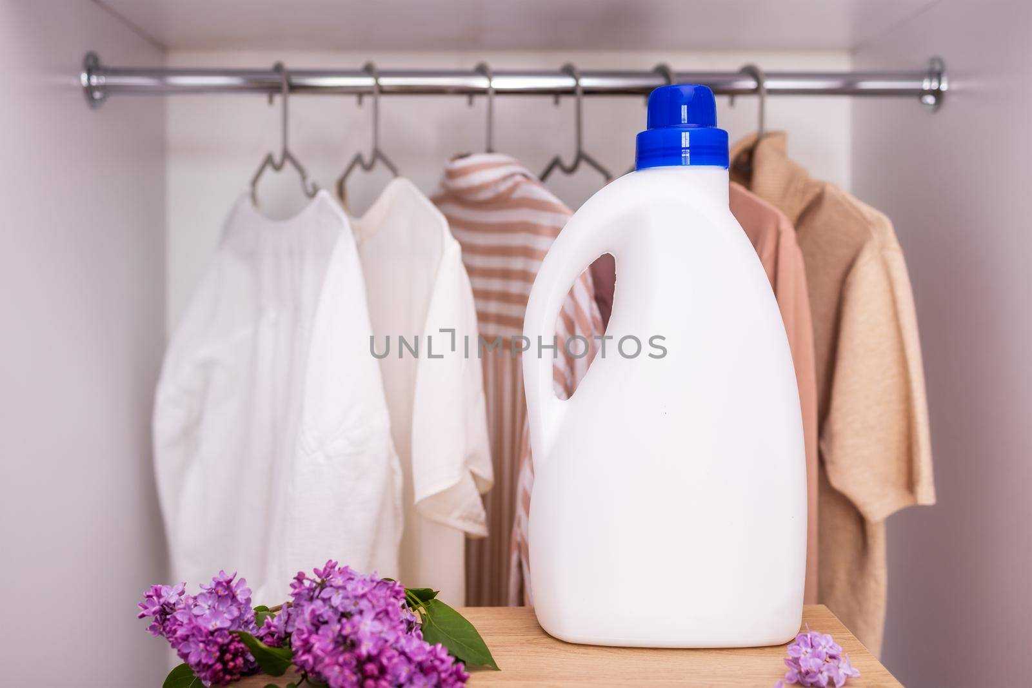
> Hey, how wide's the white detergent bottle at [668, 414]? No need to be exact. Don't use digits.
seventeen centimetres
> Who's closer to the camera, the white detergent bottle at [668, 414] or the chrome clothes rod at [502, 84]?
the white detergent bottle
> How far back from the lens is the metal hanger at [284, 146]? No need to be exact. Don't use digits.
one hundred centimetres
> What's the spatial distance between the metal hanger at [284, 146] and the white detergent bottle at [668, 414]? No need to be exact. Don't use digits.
forty-six centimetres
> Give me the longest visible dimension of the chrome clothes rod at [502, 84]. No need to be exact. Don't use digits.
seventy-five centimetres
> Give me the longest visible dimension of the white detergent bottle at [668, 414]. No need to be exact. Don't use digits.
thirty-six centimetres
